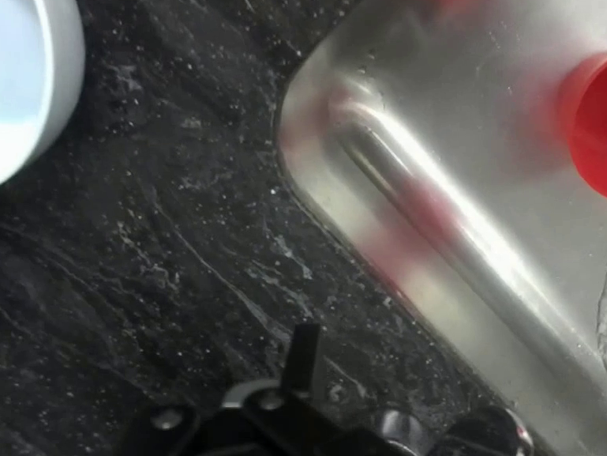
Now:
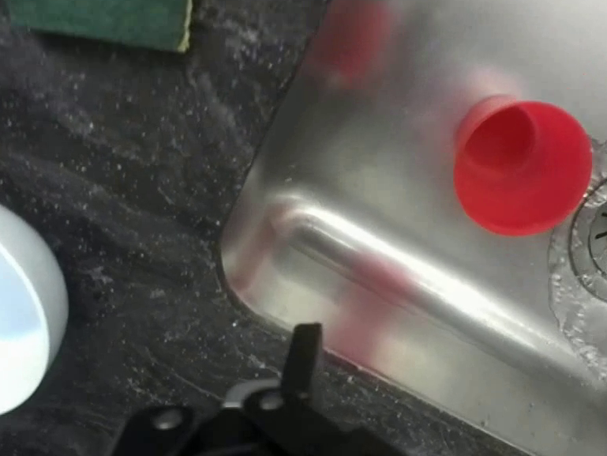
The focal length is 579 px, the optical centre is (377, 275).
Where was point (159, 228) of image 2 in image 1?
[222, 37]
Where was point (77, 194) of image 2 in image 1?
out of view
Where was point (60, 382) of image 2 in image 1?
[31, 202]
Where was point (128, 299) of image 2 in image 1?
[152, 120]
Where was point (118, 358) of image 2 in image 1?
[114, 192]
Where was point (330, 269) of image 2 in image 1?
[375, 186]
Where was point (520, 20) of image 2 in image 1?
out of view
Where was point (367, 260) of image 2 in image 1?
[419, 190]
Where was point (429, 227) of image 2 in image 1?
[497, 176]
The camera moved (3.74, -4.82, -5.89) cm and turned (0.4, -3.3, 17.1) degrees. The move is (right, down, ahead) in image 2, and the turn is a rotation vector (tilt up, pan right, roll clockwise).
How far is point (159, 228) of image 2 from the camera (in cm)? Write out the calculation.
Same point in image 1: (222, 37)
Lens distortion: small
Corrected for the turn = (222, 37) rotated by (-0.4, 3.3, -17.1) degrees = (196, 96)
Parallax in y = 96 - 228 = -132 px
Pixels from centre = 96 - 275 = -179 px
Depth = (focal length * move down - pixels from centre * move ahead) / parallax = (579 * (-4.82) - (-179) * (-5.89)) / (-132) = (-2790.78 - 1054.31) / (-132) = -3845.09 / (-132) = 29.1 cm
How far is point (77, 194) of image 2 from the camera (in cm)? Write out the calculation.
Same point in image 1: out of view, so can't triangulate
Estimated depth ≈ 28.5 cm
